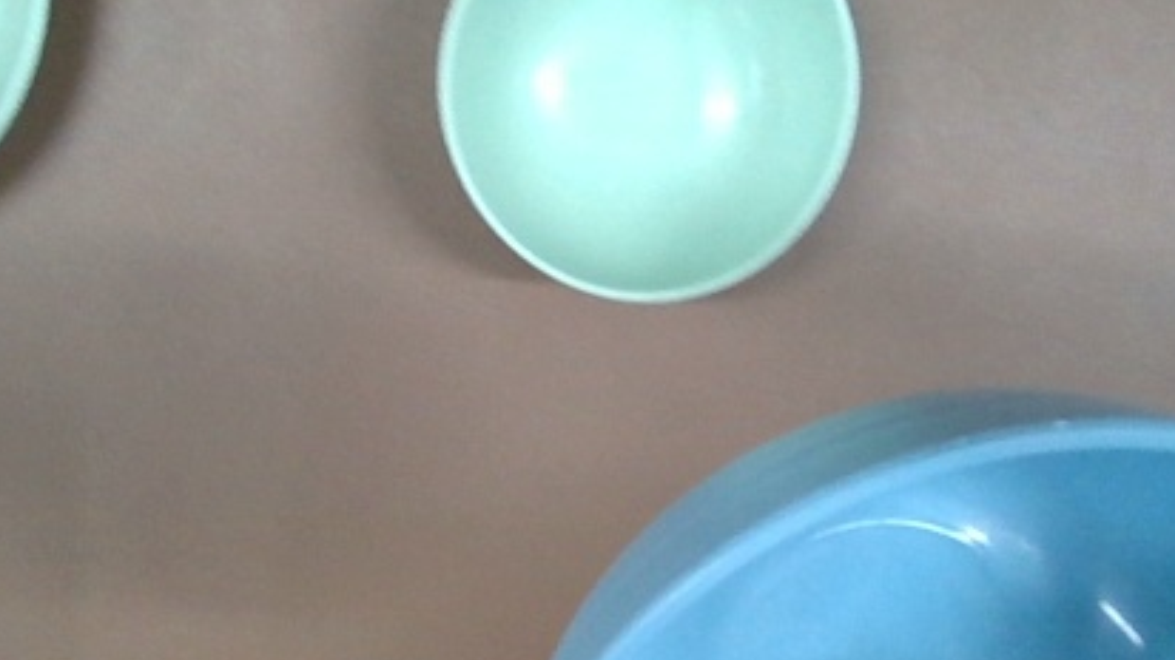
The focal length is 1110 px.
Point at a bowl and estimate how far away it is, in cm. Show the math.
Location: (647, 69)
Opposite edges: (439, 81), (857, 81)
Size in the image = 857 - 439 = 418 px
Actual size ≈ 13.6 cm
Distance from the camera = focal length · actual size / size in the image = 1110 · 13.6 / 418 = 36.1 cm
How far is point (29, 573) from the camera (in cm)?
43.4
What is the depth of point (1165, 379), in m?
0.455
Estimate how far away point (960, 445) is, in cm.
12.1
